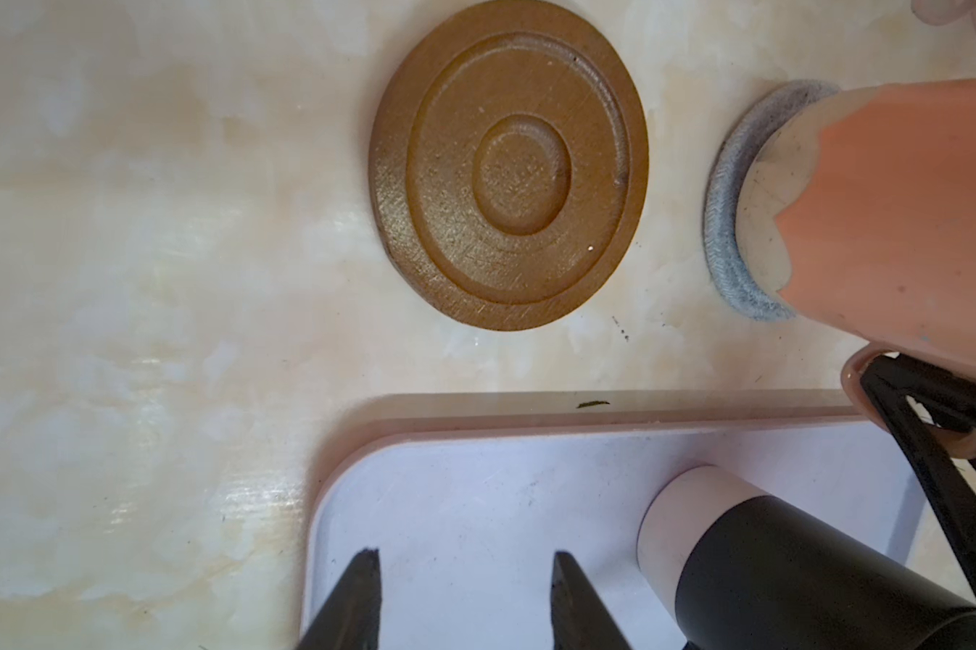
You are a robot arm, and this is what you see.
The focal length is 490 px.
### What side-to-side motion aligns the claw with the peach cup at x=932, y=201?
With respect to the gripper tips, the lateral displacement of the peach cup at x=932, y=201 is 14.4 centimeters to the right.

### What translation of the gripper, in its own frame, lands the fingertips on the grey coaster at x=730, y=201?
My fingers reach the grey coaster at x=730, y=201 once I move 12.2 centimeters to the right, 2.6 centimeters up and 15.0 centimeters forward.

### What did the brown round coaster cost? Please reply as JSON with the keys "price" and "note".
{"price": null, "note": "The photo can't show what the coaster cost."}

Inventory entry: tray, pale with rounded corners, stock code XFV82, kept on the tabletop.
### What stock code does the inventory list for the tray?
The tray's stock code is listed as XFV82.

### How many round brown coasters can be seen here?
Just one

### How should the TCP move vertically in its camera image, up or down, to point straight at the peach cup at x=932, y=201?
Aiming the end effector at the peach cup at x=932, y=201 requires, in the camera image, a move up.

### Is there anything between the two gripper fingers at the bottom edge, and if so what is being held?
Nothing is being held

